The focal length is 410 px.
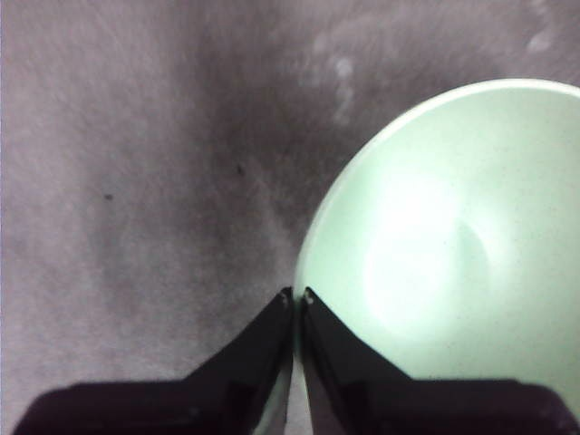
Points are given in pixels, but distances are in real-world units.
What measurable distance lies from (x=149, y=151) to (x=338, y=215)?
0.13 meters

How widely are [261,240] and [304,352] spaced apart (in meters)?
0.12

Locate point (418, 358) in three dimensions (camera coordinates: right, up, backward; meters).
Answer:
(0.050, -0.058, -0.170)

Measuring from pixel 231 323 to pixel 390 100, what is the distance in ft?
0.51

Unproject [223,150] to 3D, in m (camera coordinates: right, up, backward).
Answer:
(-0.042, 0.038, -0.234)

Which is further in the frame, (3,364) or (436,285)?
(3,364)

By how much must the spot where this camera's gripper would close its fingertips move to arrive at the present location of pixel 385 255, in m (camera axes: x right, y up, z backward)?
(0.037, 0.012, -0.038)

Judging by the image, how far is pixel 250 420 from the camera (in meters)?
0.07

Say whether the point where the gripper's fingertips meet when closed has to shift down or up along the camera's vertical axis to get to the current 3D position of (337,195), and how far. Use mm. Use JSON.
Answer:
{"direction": "up", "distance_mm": 35}

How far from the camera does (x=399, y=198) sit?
0.532ft

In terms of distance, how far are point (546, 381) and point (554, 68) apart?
17.8 centimetres

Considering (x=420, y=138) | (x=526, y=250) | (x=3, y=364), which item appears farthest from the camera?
(x=3, y=364)

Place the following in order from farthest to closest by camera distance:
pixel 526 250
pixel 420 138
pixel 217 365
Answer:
pixel 526 250, pixel 420 138, pixel 217 365

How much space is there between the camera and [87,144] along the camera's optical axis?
234 millimetres

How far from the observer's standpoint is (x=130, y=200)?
0.23 m

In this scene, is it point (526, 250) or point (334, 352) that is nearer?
point (334, 352)

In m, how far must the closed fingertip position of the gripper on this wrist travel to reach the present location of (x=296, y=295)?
0.01

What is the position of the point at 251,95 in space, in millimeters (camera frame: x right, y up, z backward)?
(-26, 71, -237)

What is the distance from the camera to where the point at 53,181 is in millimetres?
232

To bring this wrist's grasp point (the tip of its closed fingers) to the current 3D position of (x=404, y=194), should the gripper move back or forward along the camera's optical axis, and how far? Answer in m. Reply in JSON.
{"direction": "forward", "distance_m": 0.029}

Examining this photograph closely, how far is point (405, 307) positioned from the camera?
0.17 m

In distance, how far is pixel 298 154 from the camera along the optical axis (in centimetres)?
23.4

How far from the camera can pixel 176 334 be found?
22.6cm

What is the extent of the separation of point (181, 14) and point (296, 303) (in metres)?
0.20

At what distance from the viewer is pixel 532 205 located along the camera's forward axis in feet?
0.53

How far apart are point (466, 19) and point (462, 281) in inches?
6.33
